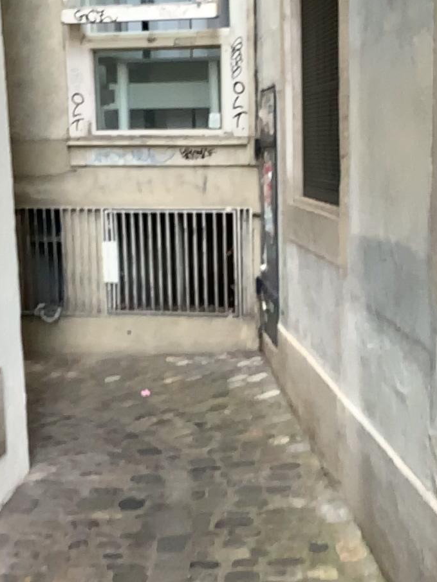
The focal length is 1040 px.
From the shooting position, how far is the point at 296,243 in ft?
14.4

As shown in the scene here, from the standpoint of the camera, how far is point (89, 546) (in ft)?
10.7

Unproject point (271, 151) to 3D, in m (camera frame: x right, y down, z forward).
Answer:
(0.25, -0.64, 4.73)

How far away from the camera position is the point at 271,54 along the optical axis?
462cm

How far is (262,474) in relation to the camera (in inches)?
151

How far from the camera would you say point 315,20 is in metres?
4.20

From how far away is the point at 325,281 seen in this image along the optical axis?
3884mm

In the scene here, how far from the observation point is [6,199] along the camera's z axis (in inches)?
152

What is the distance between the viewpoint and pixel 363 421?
3177 millimetres

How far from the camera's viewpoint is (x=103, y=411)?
4607 mm
